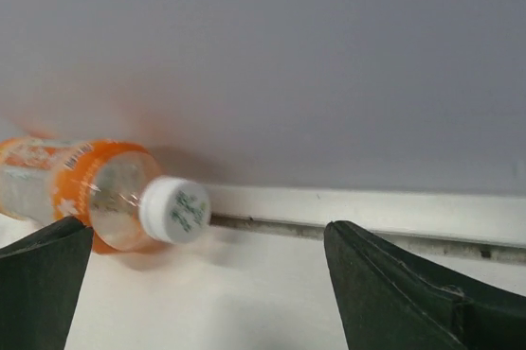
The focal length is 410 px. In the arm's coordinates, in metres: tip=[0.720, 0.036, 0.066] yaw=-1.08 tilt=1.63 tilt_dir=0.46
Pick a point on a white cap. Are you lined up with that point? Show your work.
White cap: at (175, 201)
Spot straight below the gripper: (271, 284)
Offset right in the picture: about -0.018 m
Offset up in the picture: about 0.022 m
Picture right, in the arm's axes = (cos(yaw), sin(yaw)) = (cos(-1.08), sin(-1.08)) = (0.471, -0.882)
Picture up, in the arm's axes = (-sin(yaw), cos(yaw)) = (0.882, 0.471)
Move = offset right * picture right + offset up * picture up = -0.018 * (0.471, -0.882) + 0.022 * (0.882, 0.471) = (0.011, 0.026) m
Goal = tip + move = (0.720, 0.036) + (0.011, 0.026) = (0.731, 0.062) m
Distance to move = sqrt(0.011^2 + 0.026^2) = 0.028 m
Lined up (within 0.02 m)? 0.028 >= 0.02, so no
